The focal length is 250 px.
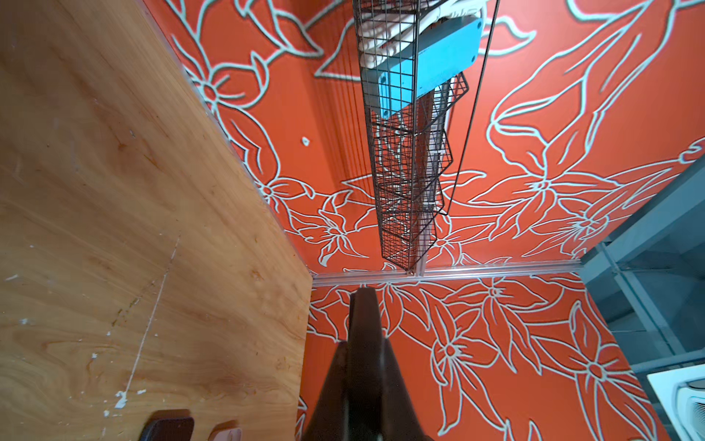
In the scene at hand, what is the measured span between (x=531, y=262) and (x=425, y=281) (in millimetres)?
365

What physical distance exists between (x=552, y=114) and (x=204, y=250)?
628 millimetres

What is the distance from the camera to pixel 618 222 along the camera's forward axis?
26.88 inches

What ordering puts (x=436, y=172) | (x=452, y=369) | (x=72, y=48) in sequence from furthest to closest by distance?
1. (x=452, y=369)
2. (x=436, y=172)
3. (x=72, y=48)

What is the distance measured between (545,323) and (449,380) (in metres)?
0.35

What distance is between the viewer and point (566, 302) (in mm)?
800

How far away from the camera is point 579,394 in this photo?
66.5cm

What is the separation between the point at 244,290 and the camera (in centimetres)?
47.4

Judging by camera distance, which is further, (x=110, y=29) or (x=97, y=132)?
(x=110, y=29)

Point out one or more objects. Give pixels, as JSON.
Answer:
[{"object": "phone", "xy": [169, 429]}]

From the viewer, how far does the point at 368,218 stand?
688mm

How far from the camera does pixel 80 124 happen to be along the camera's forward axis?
23.3 centimetres

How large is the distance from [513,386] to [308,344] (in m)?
0.62

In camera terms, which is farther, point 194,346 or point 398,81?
point 194,346

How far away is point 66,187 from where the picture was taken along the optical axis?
0.22 m

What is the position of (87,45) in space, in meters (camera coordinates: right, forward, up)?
(-0.266, 0.244, 0.155)

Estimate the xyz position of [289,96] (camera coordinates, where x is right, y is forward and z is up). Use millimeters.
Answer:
(-116, 424, 188)

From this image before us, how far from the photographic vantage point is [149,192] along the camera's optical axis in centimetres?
29.6
